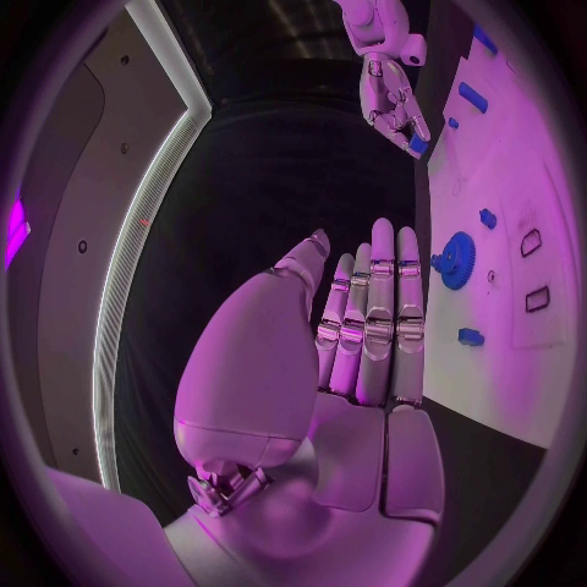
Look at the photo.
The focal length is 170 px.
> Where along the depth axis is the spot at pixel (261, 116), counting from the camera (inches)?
31.8 inches.
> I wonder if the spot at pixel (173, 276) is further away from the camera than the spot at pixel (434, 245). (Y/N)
Y.
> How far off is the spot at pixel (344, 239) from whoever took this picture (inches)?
23.1 inches.
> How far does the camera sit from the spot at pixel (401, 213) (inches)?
22.2 inches.
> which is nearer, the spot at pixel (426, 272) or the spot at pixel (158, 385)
The spot at pixel (426, 272).
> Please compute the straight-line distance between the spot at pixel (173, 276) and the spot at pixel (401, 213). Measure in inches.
45.2 inches.
